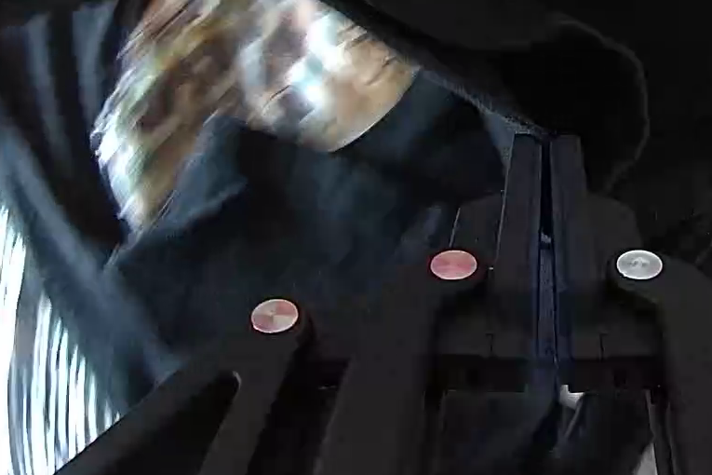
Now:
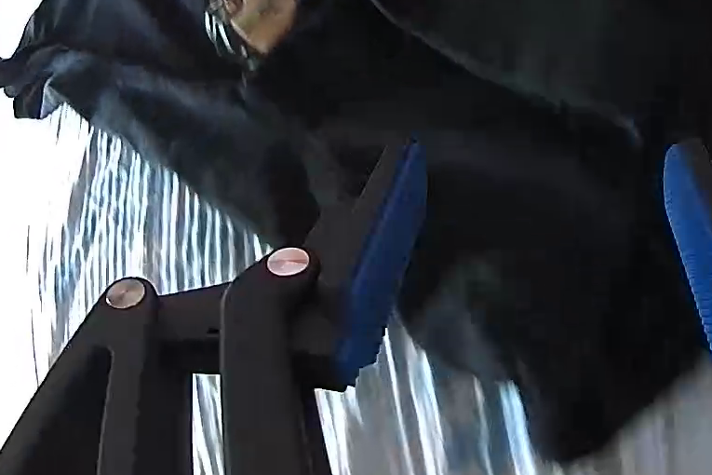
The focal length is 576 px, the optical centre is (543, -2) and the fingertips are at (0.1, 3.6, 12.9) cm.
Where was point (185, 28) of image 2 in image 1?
[78, 126]
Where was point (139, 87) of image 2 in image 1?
[23, 177]
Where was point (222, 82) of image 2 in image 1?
[93, 240]
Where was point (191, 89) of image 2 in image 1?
[65, 223]
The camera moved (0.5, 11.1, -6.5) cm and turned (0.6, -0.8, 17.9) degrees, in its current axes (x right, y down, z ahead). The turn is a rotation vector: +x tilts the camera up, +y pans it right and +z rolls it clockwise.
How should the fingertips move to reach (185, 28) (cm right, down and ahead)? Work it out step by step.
Match in image 1: (78, 126)
Lens distortion: too large to triangulate
Depth ≈ 27.0 cm
Right of the camera ≈ -19.5 cm
Down from the camera ≈ 1.7 cm
From the fingertips = (right, down, depth) - fingertips = (-19.5, 1.7, 27.0) - (0.1, 3.6, 12.9) = (-19.6, -1.9, 14.1) cm
Is that point where the fingertips would close? no
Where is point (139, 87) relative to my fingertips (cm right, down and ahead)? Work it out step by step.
Match in image 1: (23, 177)
Lens distortion: too large to triangulate
Depth ≈ 24.7 cm
Right of the camera ≈ -21.4 cm
Down from the camera ≈ 4.7 cm
From the fingertips = (right, down, depth) - fingertips = (-21.4, 4.7, 24.7) - (0.1, 3.6, 12.9) = (-21.5, 1.1, 11.8) cm
Is that point where the fingertips would close? no
